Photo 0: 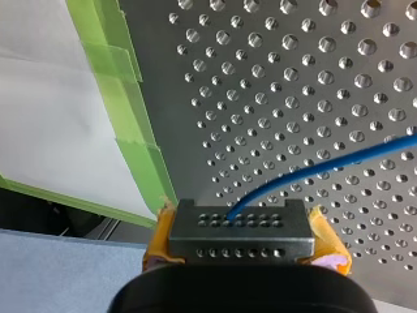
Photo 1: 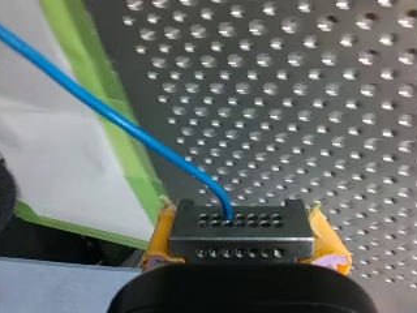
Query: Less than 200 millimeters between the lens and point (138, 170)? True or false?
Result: False.
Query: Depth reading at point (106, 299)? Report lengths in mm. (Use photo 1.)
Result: 546 millimeters.
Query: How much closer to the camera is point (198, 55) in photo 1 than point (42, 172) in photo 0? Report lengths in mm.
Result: 214 millimeters.
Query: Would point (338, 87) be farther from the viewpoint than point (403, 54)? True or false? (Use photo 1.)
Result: True.
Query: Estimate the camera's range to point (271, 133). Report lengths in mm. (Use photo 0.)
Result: 266 millimeters.
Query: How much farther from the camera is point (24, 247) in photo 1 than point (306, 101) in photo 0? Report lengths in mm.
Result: 576 millimeters.
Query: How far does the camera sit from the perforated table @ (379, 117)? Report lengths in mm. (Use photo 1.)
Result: 231 millimeters.
